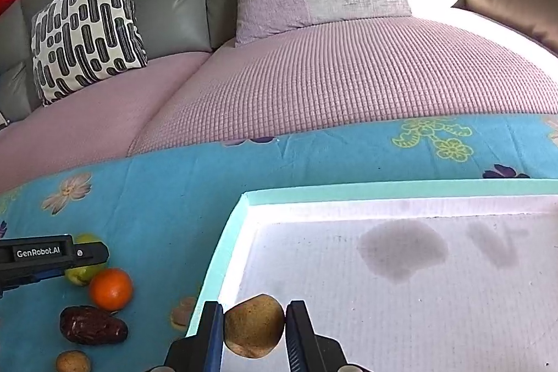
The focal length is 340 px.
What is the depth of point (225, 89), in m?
0.469
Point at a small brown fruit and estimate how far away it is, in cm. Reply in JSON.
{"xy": [254, 326], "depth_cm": 12.2}
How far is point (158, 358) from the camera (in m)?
0.209
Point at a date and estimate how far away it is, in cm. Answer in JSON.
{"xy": [93, 326], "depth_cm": 21.8}
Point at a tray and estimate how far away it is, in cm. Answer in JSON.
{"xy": [416, 192], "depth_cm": 20.9}
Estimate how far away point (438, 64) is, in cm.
35.9
